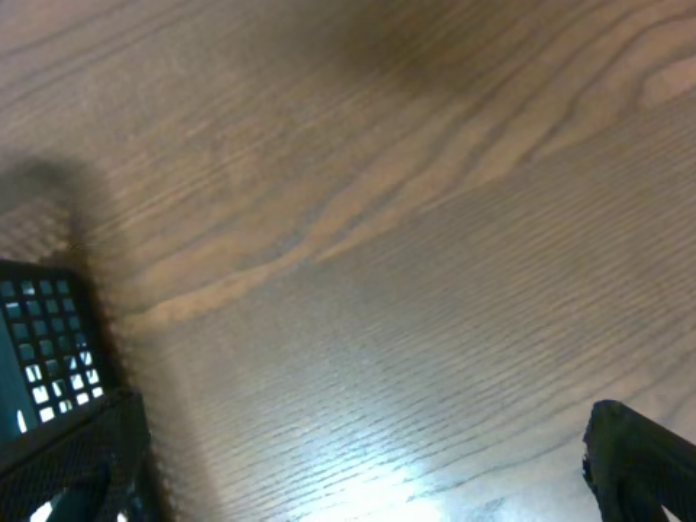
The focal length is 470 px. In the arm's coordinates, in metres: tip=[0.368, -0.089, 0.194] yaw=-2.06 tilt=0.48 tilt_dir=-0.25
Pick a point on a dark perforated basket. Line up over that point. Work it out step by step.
Dark perforated basket: at (7, 335)
Spot straight below the gripper: (404, 327)
Offset right in the image ~ -0.201 m
Offset up in the image ~ -0.001 m
Image right, in the arm's axes = (cos(yaw), sin(yaw)) = (cos(-2.06), sin(-2.06)) = (-0.470, -0.883)
Image up, in the arm's axes = (-sin(yaw), cos(yaw)) = (0.883, -0.470)
Move = offset right * image right + offset up * image up = -0.201 * (-0.470, -0.883) + (-0.001) * (0.883, -0.470) = (0.094, 0.178) m
Goal = tip + move = (0.368, -0.089) + (0.094, 0.178) = (0.462, 0.089) m
Length of the move = sqrt(0.094**2 + 0.178**2) = 0.201 m
Lined up to begin with (within 0.02 m)? 0.201 >= 0.02, so no
